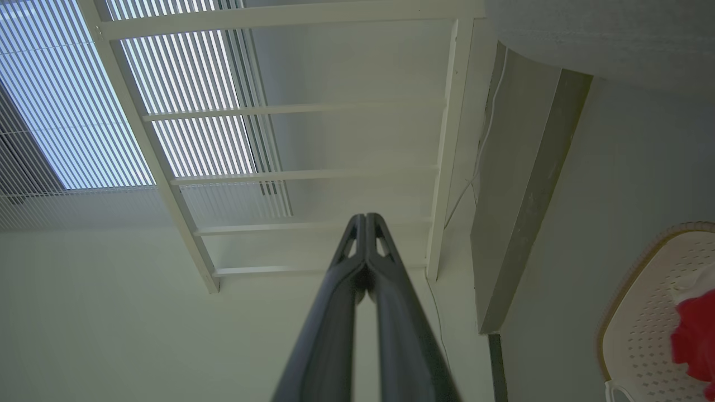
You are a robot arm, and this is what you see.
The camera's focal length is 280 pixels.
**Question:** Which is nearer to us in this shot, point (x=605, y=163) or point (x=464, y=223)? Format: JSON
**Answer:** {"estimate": "point (x=605, y=163)"}

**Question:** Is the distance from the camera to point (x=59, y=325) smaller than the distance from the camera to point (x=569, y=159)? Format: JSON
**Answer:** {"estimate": false}

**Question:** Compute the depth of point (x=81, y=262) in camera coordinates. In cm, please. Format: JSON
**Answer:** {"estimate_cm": 106.3}

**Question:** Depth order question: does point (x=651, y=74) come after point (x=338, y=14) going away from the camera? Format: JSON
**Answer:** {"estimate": false}

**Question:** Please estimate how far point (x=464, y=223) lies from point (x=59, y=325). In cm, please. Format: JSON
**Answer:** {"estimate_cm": 162.8}

